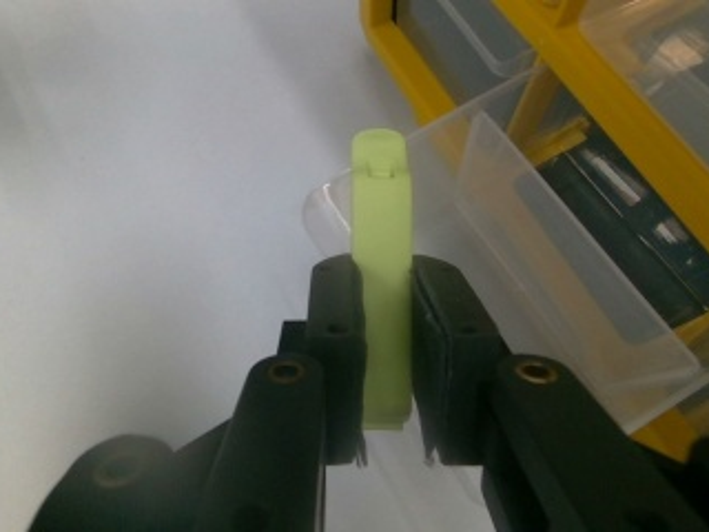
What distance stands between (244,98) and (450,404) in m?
0.285

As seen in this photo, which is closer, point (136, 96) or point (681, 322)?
point (681, 322)

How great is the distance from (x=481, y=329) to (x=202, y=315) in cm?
21.9

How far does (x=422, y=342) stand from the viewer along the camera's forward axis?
0.079m

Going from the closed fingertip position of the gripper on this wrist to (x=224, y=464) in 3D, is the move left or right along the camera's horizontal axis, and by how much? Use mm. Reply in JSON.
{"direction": "left", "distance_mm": 18}

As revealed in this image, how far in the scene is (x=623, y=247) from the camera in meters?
0.247

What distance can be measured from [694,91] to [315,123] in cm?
20.6

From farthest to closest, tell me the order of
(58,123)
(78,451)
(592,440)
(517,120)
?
(58,123) > (78,451) > (517,120) > (592,440)

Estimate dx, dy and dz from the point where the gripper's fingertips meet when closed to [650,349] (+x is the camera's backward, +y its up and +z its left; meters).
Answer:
(-0.055, -0.022, -0.096)

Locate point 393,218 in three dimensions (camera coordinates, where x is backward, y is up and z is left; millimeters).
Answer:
(-88, 9, -7)

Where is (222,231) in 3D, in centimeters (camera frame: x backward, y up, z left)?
(-27.9, 2.0, 7.7)

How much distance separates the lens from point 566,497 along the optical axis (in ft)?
0.154

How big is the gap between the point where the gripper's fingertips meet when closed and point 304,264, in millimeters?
161

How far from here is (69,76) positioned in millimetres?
322

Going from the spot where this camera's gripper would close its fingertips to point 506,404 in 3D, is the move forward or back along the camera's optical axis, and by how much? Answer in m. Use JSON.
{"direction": "back", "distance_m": 0.050}

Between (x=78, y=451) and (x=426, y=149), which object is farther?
(x=78, y=451)

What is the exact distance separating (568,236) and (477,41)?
89mm

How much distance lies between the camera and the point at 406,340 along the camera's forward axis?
3.40 inches

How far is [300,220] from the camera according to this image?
0.280m

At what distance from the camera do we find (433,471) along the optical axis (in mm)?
231

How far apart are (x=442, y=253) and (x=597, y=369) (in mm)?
94

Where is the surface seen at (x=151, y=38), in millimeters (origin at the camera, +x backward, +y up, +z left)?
(-331, 159, 142)

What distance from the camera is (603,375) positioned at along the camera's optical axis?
0.217 meters

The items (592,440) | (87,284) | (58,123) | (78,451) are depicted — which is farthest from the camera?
(58,123)

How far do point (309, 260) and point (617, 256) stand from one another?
0.160 metres

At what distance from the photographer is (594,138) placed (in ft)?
0.847
